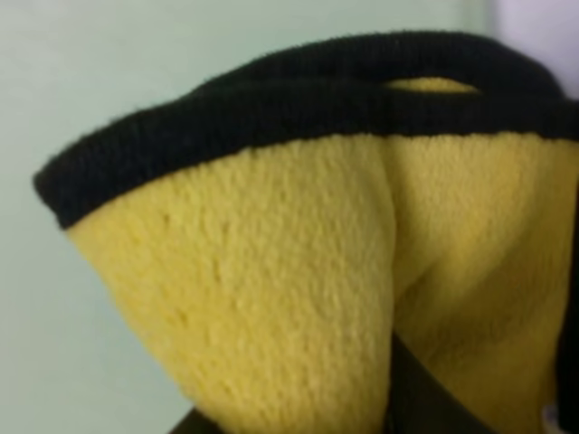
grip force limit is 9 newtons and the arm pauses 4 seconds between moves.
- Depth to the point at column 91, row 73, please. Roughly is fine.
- 17 cm
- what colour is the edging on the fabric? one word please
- black
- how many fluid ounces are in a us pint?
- 16 fluid ounces
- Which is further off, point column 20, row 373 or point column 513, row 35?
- point column 20, row 373
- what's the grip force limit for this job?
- the grip force limit is 9 newtons.
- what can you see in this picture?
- a close-up of a folded, fuzzy yellow cloth with black trim, in front of a pale greenish surface.
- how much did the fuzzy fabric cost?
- i can't tell its price from a photo.
